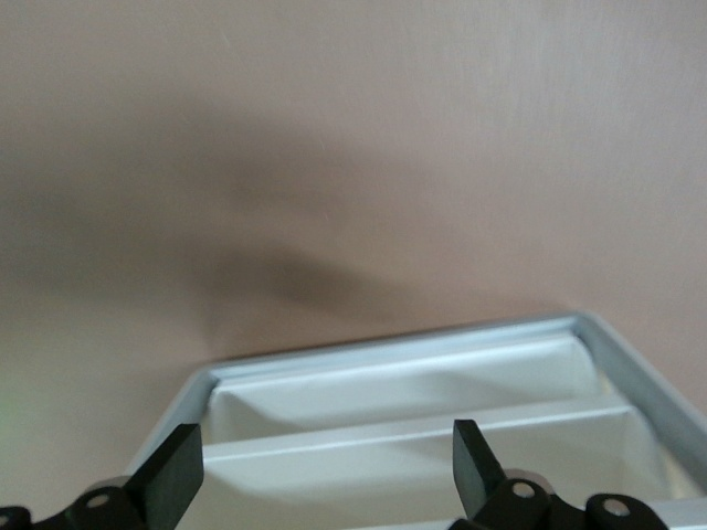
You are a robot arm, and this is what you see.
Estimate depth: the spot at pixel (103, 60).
~9.6 inches
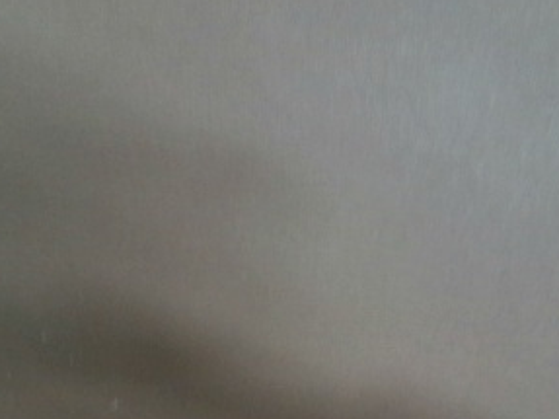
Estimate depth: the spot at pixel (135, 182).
~9.6 inches
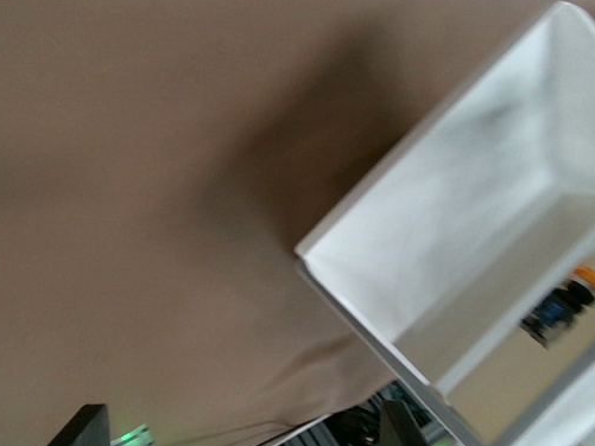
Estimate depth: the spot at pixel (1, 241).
~13.5 inches
